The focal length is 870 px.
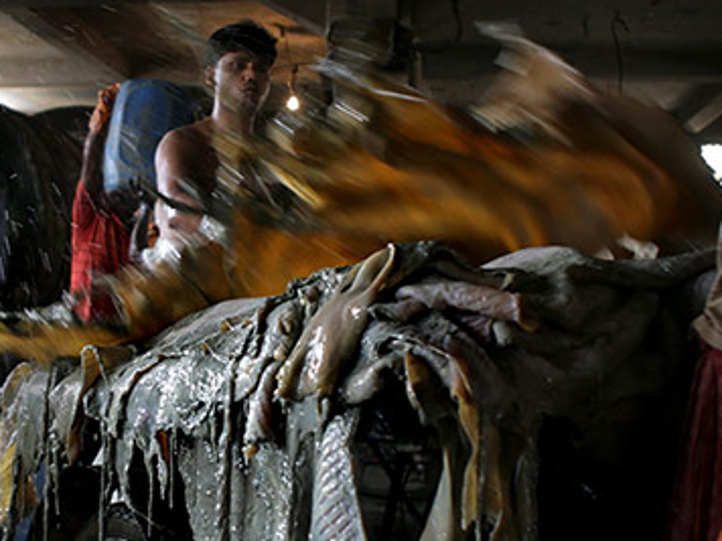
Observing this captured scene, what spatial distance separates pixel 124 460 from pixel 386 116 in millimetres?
1437

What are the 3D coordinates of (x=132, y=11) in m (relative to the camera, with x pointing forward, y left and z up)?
(8.57, 2.27, 2.58)

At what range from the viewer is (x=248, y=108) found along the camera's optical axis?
165 inches

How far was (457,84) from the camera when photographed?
840cm

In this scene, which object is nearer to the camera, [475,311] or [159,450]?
[475,311]

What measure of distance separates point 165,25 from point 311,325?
754 cm

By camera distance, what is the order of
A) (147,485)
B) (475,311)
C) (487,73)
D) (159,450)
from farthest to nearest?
(487,73) > (147,485) > (159,450) > (475,311)

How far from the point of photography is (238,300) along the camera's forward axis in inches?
120

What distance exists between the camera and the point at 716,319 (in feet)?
6.01

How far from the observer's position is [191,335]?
2939mm

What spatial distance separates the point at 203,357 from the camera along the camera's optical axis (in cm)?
258

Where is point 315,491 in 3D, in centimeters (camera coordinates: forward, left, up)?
(192, 10, -49)

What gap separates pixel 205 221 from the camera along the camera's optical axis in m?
3.21

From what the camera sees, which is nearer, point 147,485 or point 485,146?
point 485,146

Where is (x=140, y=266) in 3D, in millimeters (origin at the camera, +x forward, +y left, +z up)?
(3496, 901, 18)

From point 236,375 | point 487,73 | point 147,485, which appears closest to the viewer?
point 236,375

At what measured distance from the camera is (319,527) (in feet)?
6.15

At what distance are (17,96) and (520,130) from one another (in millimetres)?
11605

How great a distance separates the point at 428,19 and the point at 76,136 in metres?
5.95

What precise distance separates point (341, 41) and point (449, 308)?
174cm

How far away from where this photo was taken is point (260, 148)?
2.91 metres

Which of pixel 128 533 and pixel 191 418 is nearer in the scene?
pixel 191 418

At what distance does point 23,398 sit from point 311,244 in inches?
57.5
